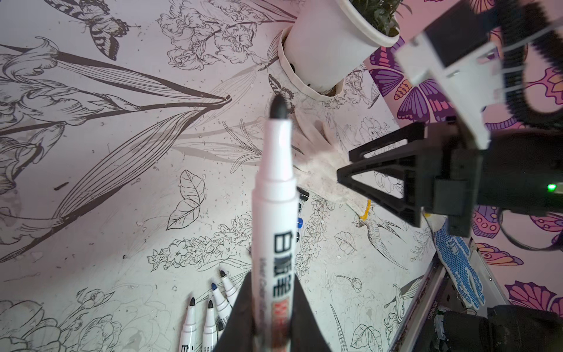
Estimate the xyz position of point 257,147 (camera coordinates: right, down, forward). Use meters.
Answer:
(-0.021, -0.036, 0.296)

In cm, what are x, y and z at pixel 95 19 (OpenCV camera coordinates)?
(-21.2, -17.3, 23.8)

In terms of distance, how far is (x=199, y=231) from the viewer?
8.73 inches

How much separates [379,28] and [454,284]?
49.0 centimetres

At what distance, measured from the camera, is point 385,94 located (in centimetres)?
58.2

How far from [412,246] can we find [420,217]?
1.016 feet

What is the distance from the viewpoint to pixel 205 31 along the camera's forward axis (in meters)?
0.32

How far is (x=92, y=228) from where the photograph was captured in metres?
0.18

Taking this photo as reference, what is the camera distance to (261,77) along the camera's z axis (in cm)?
34.4

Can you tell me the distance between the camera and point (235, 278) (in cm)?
22.6

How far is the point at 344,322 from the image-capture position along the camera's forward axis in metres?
0.28

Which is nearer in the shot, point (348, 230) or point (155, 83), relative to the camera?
point (155, 83)

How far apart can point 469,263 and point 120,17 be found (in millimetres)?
799

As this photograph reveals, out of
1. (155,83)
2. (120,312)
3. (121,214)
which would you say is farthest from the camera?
(155,83)

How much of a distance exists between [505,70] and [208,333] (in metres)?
0.31

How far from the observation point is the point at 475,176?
134 millimetres

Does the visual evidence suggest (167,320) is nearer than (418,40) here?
No
